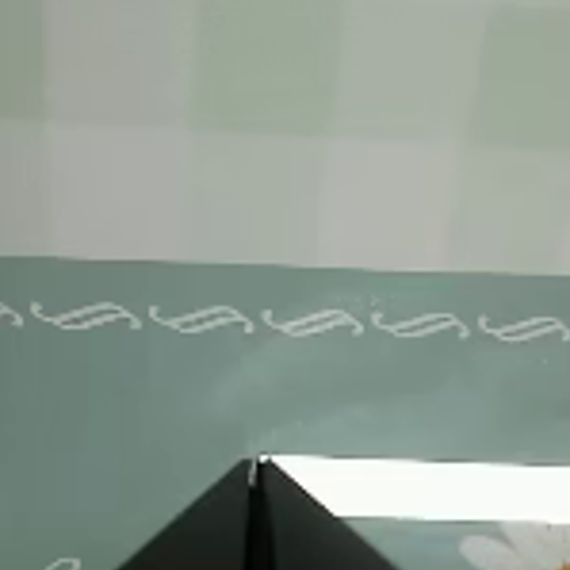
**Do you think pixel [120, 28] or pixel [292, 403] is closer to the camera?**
pixel [120, 28]

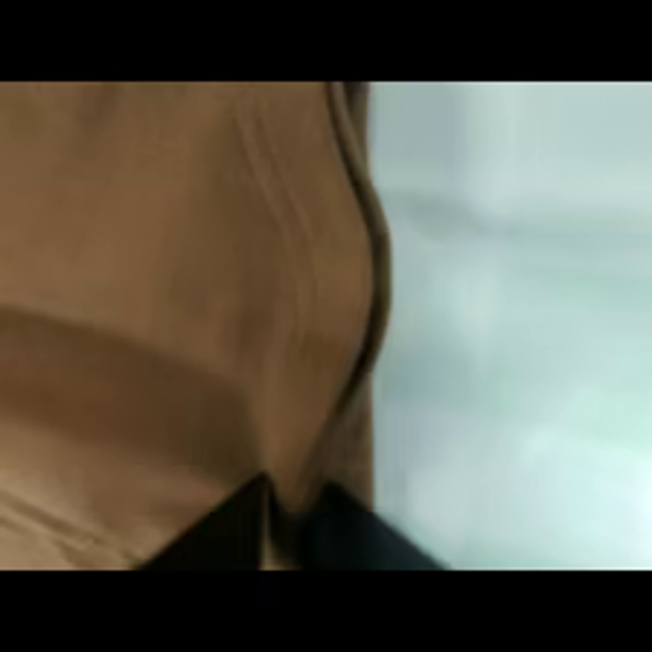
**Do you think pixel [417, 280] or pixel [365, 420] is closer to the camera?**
pixel [417, 280]

